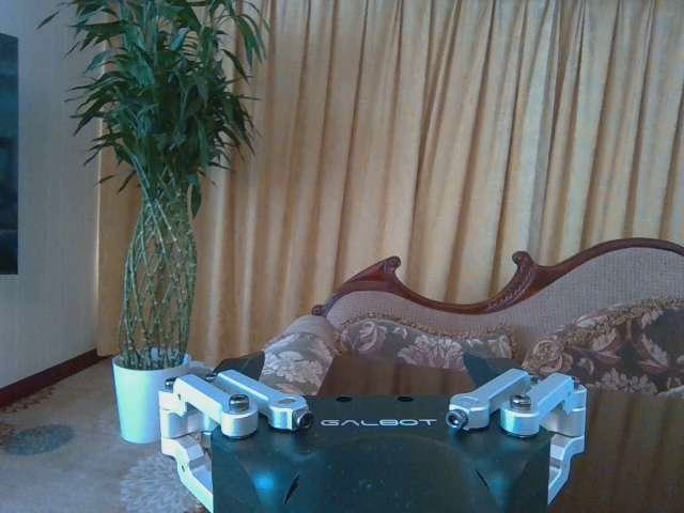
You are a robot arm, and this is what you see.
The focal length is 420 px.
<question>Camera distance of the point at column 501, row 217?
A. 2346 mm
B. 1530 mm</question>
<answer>A.</answer>
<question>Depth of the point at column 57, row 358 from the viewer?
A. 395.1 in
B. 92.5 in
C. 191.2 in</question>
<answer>B.</answer>
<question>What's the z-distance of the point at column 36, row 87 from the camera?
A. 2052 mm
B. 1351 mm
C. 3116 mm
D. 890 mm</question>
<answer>A.</answer>
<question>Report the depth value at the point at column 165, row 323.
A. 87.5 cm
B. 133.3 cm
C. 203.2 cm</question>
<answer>C.</answer>
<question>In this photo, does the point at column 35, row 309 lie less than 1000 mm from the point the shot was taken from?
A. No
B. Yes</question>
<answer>A.</answer>
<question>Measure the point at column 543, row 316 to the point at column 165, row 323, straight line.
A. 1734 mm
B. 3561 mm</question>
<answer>A.</answer>
